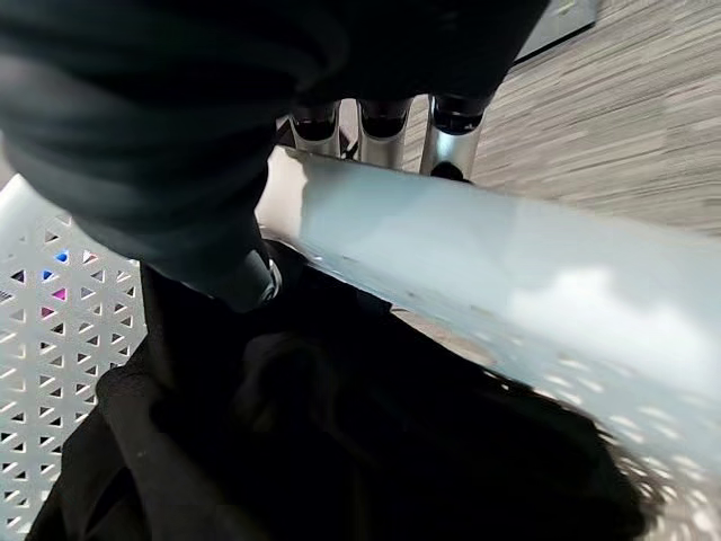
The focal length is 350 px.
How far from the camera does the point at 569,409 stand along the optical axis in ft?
0.36

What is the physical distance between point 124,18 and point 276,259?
74 mm

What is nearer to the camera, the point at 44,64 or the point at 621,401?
the point at 44,64

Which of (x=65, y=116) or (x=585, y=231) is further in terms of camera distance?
(x=585, y=231)

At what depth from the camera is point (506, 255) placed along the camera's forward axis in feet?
0.25

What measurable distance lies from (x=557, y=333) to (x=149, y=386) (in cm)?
12.3

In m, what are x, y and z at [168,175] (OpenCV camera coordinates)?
(-0.031, -0.020, 0.063)

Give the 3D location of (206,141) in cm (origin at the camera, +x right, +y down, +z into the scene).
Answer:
(-2.4, -2.6, 6.2)

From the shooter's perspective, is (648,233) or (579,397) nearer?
(648,233)

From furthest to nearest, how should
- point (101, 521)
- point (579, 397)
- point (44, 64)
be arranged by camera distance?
point (101, 521) > point (579, 397) > point (44, 64)

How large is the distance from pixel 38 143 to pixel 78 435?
14.4cm

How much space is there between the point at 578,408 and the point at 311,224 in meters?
0.09

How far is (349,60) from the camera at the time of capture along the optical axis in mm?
67

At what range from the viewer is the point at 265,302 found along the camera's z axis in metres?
0.12

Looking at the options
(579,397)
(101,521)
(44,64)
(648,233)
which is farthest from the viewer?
(101,521)

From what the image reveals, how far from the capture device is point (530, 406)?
120 millimetres

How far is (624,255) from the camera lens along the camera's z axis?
68mm

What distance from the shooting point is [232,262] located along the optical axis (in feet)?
0.29

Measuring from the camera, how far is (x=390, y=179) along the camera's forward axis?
91 mm

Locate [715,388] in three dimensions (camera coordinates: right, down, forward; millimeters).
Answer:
(62, 17, 59)

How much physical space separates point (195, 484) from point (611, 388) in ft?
0.36

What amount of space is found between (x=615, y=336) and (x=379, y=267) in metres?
0.05

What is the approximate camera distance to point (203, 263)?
0.08 metres
